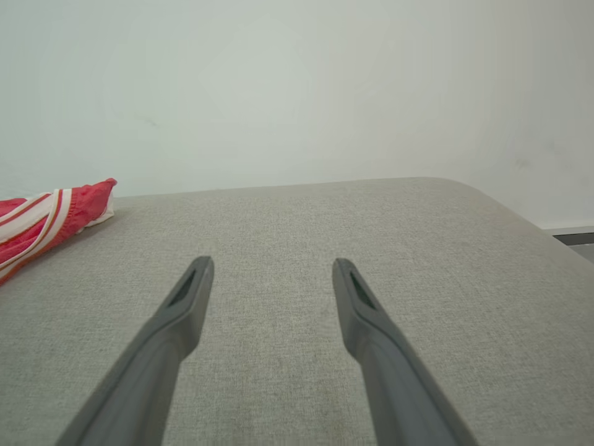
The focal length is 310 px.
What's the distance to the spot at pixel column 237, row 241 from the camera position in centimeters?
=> 31.6 cm
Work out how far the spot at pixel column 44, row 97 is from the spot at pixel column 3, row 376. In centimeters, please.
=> 64.4 cm
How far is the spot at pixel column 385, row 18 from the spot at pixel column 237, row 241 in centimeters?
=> 54.8 cm
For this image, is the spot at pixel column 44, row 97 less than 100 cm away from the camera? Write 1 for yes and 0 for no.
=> 1
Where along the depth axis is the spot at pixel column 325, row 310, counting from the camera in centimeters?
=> 23.7 cm
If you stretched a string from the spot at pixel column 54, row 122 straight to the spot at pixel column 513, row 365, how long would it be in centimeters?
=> 85.0 cm
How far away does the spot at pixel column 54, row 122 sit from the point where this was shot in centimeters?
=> 62.1 cm
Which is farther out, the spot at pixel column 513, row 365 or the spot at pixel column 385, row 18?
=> The spot at pixel column 385, row 18
